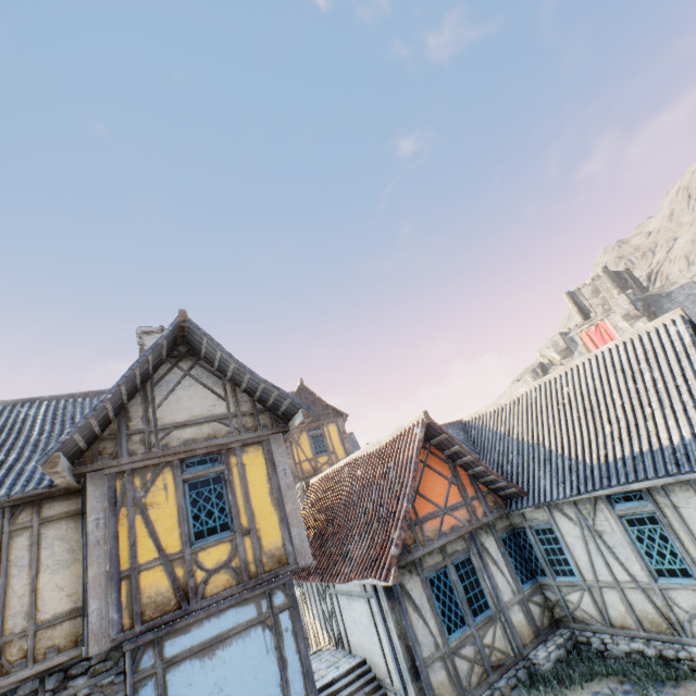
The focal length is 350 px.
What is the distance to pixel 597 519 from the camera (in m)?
8.12

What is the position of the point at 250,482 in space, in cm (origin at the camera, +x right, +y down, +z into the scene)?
(-225, 311, 805)

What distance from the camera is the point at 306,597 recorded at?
39.2 ft

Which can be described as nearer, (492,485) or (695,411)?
(695,411)

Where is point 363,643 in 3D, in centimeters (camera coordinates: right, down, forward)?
(39, 736, 867)

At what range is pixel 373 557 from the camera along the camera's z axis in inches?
305

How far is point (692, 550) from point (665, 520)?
0.59 meters

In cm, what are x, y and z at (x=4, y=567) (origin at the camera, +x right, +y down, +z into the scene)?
(-631, 403, 640)

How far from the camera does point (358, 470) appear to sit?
37.2ft

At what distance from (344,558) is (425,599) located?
2.17 m

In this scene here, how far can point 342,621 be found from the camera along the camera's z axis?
956 centimetres

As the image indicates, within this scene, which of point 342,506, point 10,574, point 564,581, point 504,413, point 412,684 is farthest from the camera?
point 504,413

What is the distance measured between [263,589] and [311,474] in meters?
13.9

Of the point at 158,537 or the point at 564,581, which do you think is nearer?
the point at 158,537

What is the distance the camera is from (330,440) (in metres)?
21.9

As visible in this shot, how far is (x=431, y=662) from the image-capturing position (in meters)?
7.49

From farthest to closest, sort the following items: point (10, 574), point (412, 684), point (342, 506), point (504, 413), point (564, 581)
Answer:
1. point (504, 413)
2. point (342, 506)
3. point (564, 581)
4. point (412, 684)
5. point (10, 574)

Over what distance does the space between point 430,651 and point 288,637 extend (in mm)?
3184

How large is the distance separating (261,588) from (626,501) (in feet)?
26.2

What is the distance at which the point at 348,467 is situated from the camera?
40.7 feet

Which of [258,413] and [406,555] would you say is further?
[258,413]

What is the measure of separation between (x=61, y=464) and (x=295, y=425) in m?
4.48

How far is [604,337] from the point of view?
36.9 meters
